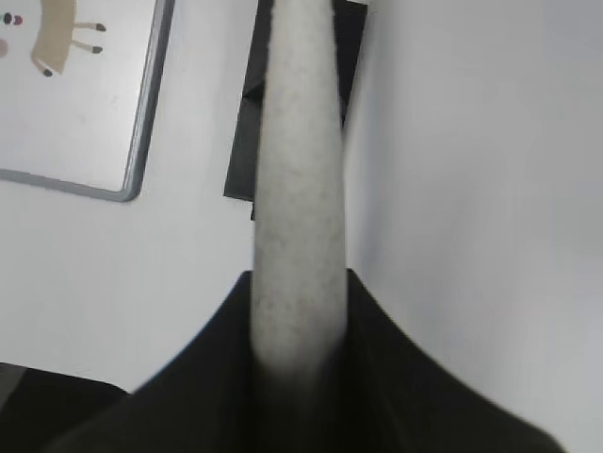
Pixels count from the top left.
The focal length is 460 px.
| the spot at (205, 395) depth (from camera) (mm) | 67 |
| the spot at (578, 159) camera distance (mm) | 367 |
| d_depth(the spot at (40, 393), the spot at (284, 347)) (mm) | 326 |
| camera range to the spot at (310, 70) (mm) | 96 |
